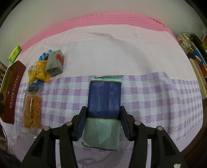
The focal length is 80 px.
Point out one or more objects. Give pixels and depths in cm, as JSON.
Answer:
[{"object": "blue-and-teal packet", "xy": [104, 102], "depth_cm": 10.8}]

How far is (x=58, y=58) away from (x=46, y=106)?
0.114m

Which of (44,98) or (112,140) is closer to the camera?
(112,140)

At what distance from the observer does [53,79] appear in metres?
0.167

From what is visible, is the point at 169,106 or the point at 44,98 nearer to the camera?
the point at 169,106

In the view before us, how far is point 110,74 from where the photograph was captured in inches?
6.14

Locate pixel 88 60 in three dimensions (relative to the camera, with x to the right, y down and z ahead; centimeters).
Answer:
(-3.4, -6.2, 17.6)

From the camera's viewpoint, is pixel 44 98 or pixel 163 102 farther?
pixel 44 98

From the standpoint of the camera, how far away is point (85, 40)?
0.692 ft

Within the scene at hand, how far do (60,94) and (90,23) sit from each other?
31.2 cm

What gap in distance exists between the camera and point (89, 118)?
0.339ft

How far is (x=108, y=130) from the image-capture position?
0.317 ft

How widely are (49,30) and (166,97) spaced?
587mm

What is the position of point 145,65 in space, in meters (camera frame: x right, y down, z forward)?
(0.095, -0.049, 0.157)

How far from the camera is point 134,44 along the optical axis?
0.609ft

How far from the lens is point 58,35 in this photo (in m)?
0.262

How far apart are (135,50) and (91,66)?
121 millimetres

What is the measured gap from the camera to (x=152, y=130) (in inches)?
2.49
